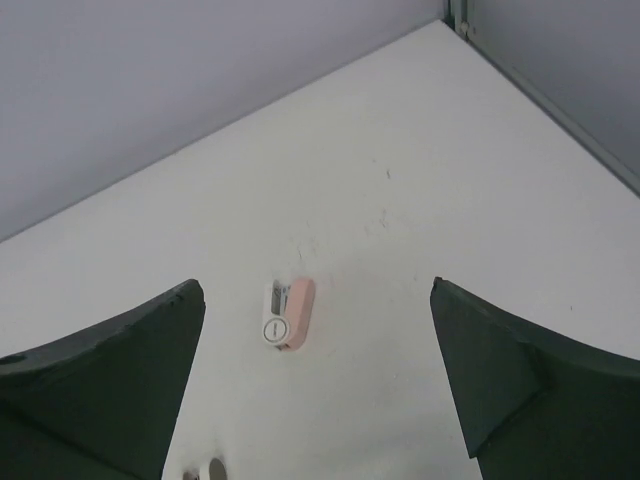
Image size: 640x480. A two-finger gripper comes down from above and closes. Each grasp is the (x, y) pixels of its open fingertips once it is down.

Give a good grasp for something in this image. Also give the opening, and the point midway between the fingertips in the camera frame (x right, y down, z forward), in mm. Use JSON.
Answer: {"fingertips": [[260, 315], [321, 314]], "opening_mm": 61, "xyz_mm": [-29, 67, 359]}

